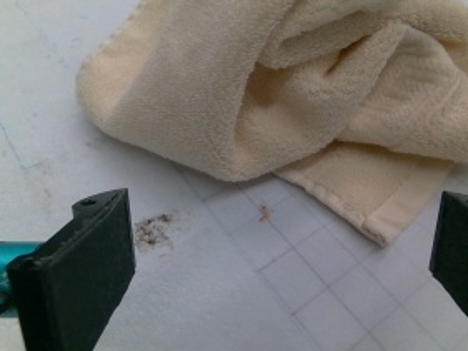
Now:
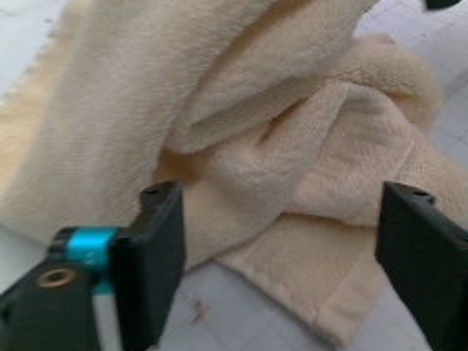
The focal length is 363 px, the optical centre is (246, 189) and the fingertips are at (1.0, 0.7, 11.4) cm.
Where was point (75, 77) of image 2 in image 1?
[191, 4]
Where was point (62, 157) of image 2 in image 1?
[176, 64]
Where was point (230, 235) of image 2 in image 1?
[297, 148]
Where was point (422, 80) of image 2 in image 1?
out of view
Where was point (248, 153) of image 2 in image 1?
[319, 77]
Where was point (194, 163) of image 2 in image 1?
[273, 85]
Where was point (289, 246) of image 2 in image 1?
[342, 168]
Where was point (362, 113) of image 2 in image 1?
[415, 57]
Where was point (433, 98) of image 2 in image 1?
out of view
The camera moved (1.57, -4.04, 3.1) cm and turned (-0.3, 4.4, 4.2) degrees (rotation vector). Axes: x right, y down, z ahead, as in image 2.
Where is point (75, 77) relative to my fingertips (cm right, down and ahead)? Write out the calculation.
Same point in image 1: (191, 4)
Lens distortion: small
Corrected for the turn = (191, 4) rotated by (0.3, -4.4, -4.2) degrees = (148, 4)
Disparity in x = 148 - 75 = 73 px
Pixels from centre = 148 - 246 = -98 px
Depth = (focal length * move right - pixels from centre * move ahead) / disparity = (363 * 1.57 - (-98) * 3.1) / 73 = (569.91 - (-303.8)) / 73 = 873.71 / 73 = 12.0 cm
Right of the camera = (x - centre x) * depth / focal length = (75 - 246) * 12.0 / 363 = -5.7 cm
Down from the camera = (y - centre y) * depth / focal length = (77 - 189) * 12.0 / 363 = -3.7 cm
From the fingertips = (right, down, depth) - fingertips = (-5.7, -3.7, 12.0) - (1.0, 0.7, 11.4) = (-6.7, -4.4, 0.6) cm
Between the fingers? no
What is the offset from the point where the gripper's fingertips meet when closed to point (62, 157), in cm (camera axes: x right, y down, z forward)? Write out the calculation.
Same point in image 1: (176, 64)
Lens distortion: small
Corrected for the turn = (176, 64) rotated by (0.3, -4.4, -4.2) degrees = (137, 66)
Disparity in y = 66 - 157 = -91 px
Pixels from centre = 66 - 189 = -123 px
Depth = (focal length * move down - pixels from centre * move ahead) / disparity = (363 * (-4.04) - (-123) * 3.1) / (-91) = (-1466.52 - (-381.3)) / (-91) = -1085.22 / (-91) = 11.9 cm
Right of the camera = (x - centre x) * depth / focal length = (62 - 246) * 11.9 / 363 = -6.0 cm
Down from the camera = (y - centre y) * depth / focal length = (157 - 189) * 11.9 / 363 = -1.0 cm
From the fingertips = (right, down, depth) - fingertips = (-6.0, -1.0, 11.9) - (1.0, 0.7, 11.4) = (-7.0, -1.7, 0.5) cm
Between the fingers? no
